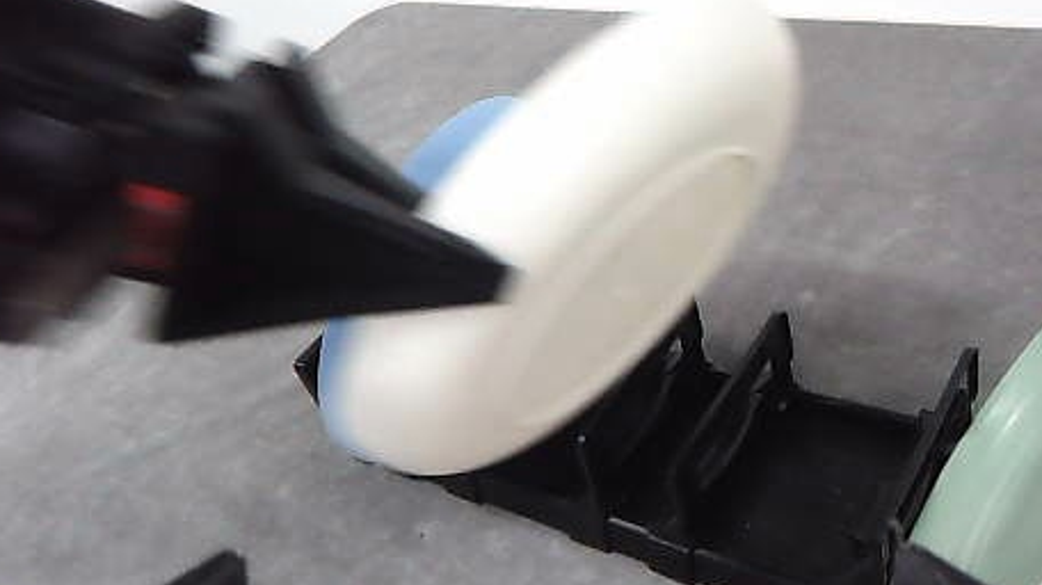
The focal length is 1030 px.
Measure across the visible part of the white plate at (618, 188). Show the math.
True size: about 18.6 cm
Edges: (363, 455), (775, 18)
Apparent size = sqrt((775 - 363)^2 + (455 - 18)^2) = 601 px
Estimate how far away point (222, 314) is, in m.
0.262
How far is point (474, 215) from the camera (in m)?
0.275
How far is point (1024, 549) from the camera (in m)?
0.407
